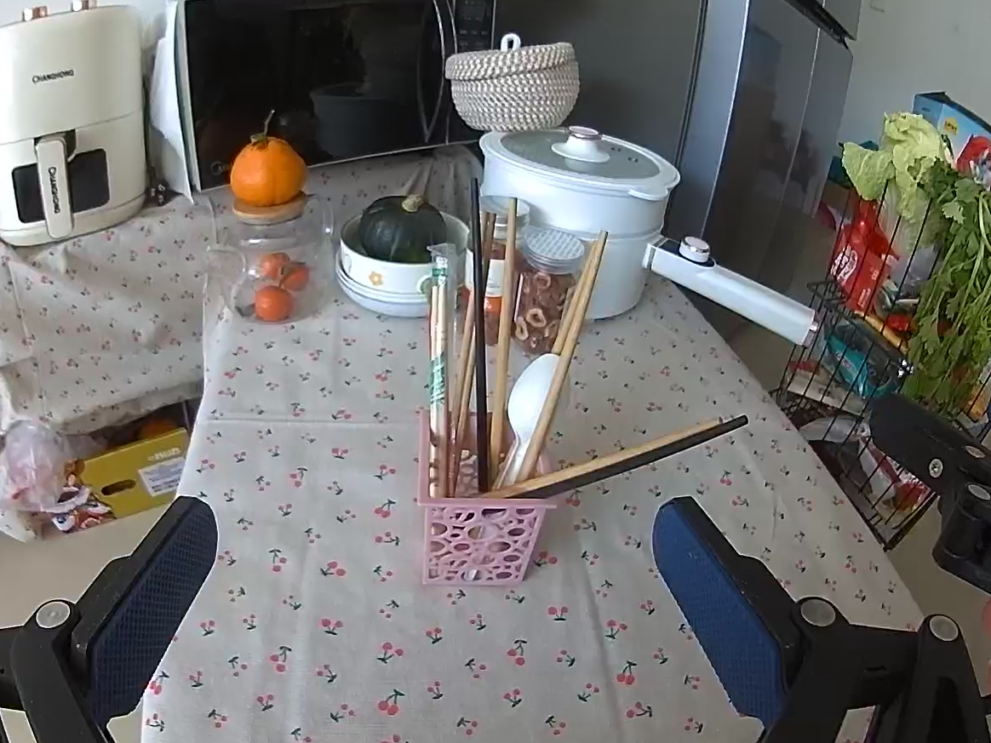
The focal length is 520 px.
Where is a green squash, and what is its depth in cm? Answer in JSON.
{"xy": [399, 228], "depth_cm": 55.7}
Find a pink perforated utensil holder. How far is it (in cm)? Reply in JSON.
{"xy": [475, 540], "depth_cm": 30.1}
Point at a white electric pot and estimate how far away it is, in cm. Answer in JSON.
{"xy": [583, 182], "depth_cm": 48.0}
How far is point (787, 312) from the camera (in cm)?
45.9
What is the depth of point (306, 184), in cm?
69.8
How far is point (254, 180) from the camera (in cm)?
48.8
